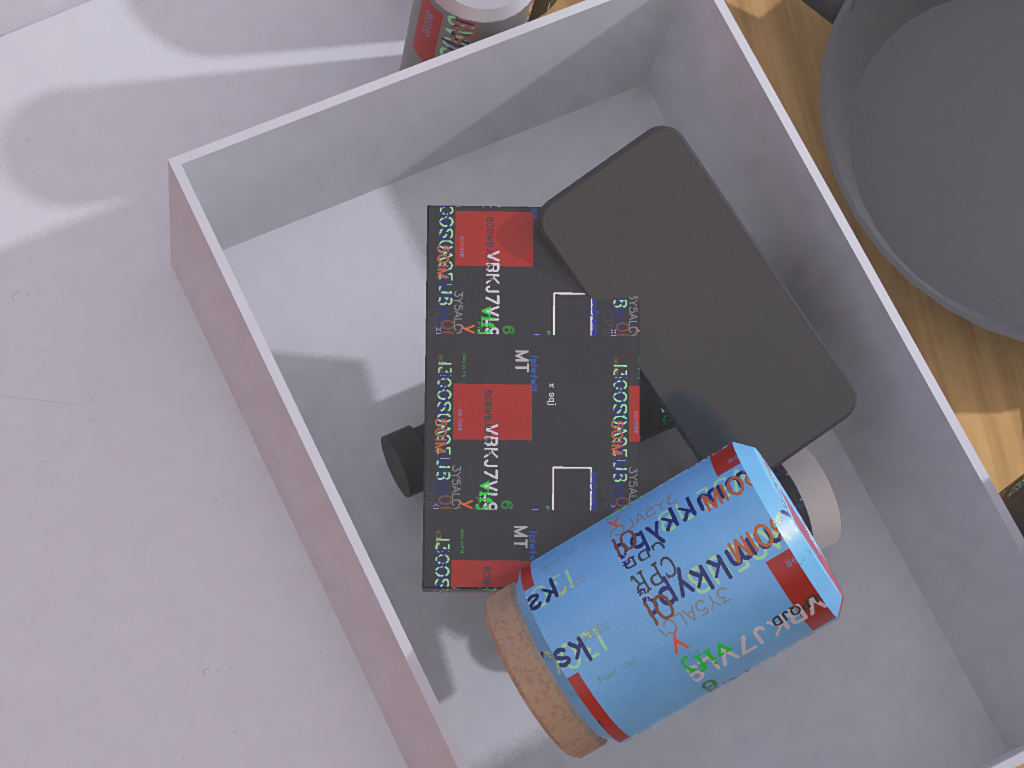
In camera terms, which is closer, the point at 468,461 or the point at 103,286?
the point at 468,461

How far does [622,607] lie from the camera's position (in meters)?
0.823

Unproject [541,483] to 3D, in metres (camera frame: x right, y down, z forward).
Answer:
(0.012, 0.042, 0.906)

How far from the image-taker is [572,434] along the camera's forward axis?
0.910m

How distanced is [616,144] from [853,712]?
0.301m

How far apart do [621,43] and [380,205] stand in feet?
0.459

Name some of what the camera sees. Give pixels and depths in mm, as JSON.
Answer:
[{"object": "jar", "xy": [662, 602], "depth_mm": 820}, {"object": "phone", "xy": [698, 301], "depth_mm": 921}]

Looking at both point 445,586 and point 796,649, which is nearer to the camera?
point 445,586

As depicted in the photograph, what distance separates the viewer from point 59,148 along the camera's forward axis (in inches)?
40.83

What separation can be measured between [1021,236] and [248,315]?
0.417 m

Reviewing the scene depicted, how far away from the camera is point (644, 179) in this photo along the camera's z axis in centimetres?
91.2

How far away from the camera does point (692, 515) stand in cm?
82.6

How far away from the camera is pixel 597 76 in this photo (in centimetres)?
104.8

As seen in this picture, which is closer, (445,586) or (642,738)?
(445,586)

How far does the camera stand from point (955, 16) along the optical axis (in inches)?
44.29

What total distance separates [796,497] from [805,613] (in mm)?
152

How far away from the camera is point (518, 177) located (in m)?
1.062

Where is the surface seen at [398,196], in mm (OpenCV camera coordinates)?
(-55, -91, 1050)
